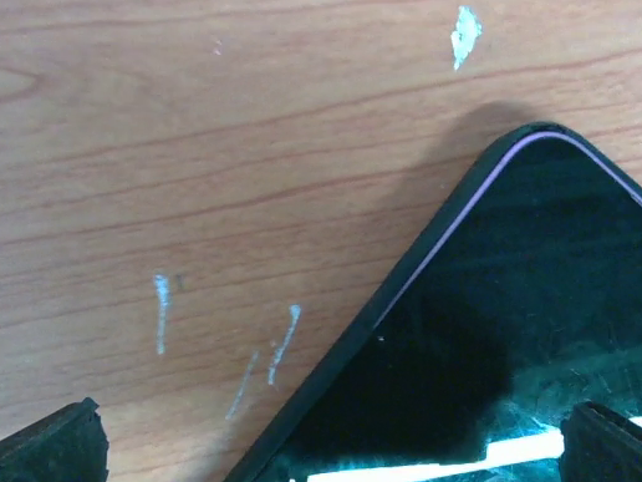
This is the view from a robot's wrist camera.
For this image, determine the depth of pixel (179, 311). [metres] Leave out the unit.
0.116
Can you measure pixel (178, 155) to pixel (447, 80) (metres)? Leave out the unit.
0.066
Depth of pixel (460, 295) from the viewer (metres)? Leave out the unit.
0.108
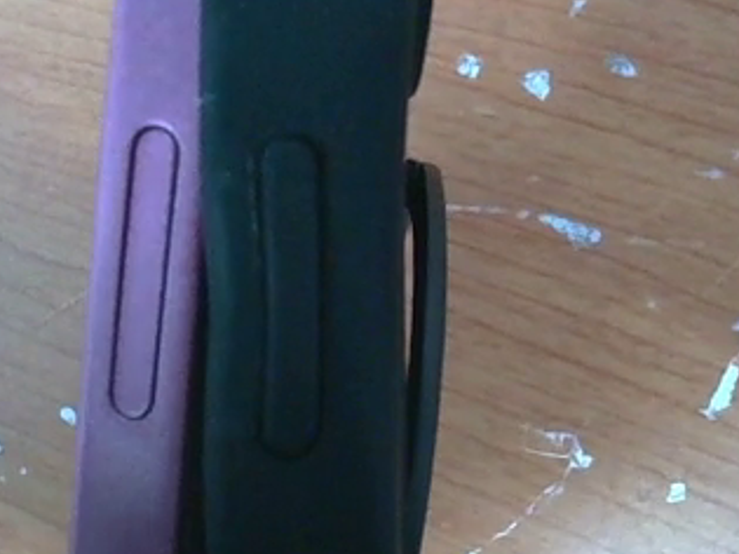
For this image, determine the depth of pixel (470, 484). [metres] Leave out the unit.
0.165
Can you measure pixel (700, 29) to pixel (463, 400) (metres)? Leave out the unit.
0.072
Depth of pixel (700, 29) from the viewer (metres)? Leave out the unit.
0.144
